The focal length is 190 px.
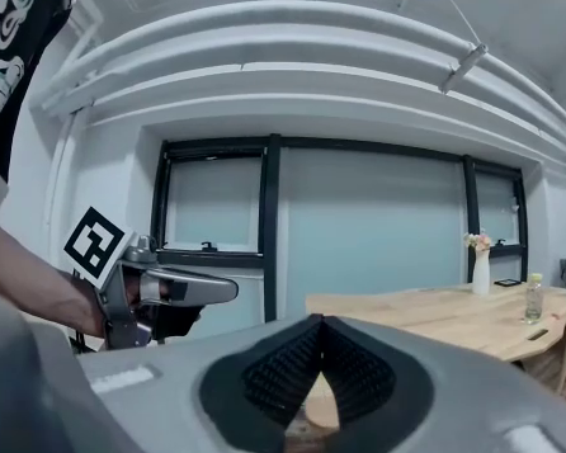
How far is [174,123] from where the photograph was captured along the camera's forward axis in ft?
3.998

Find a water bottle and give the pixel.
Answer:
(533, 298)

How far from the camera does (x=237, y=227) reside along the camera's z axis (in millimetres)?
1449

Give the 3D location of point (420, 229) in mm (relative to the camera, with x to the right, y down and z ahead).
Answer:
(1107, 27, 1310)

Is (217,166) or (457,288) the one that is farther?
(217,166)

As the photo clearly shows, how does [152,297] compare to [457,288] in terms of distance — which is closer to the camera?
[152,297]

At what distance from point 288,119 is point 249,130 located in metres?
0.323

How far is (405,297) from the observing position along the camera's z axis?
0.846 meters

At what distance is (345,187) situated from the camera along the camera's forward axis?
1.388 metres

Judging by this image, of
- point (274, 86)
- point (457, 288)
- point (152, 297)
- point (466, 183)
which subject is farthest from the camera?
point (466, 183)

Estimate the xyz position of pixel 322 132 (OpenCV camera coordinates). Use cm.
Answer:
(27.5, -68.7, 129.1)

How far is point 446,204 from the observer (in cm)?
129.9

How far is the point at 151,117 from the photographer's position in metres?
1.186

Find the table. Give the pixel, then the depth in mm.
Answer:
[444, 315], 559 mm

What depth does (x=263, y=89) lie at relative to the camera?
110.6 centimetres

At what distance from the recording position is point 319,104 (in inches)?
42.89

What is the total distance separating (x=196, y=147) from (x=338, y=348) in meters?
1.688

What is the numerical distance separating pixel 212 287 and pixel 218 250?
4.286 ft

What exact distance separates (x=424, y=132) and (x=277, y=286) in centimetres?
156.6
